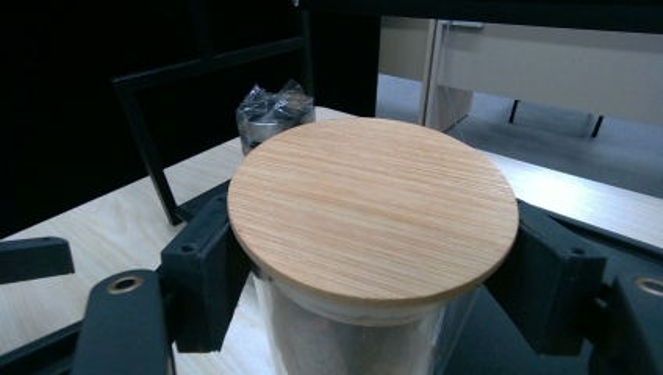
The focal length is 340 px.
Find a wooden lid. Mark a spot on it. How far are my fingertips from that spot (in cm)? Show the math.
Where the fingertips would meet: at (357, 207), depth ≈ 11.2 cm
Wooden lid: at (374, 210), depth ≈ 6.5 cm
Forward = object depth − fingertip depth = 6.5 − 11.2 = -4.7 cm
Right of the fingertips ≈ -0.1 cm
Down from the fingertips ≈ -0.2 cm
Straight-line distance = √(forward² + right² + down²) = √((-4.7)² + (-0.1)² + (-0.2)²) = 4.7 cm
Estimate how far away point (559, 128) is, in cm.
194.0
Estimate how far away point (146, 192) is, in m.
0.373
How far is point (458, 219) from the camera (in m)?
0.064
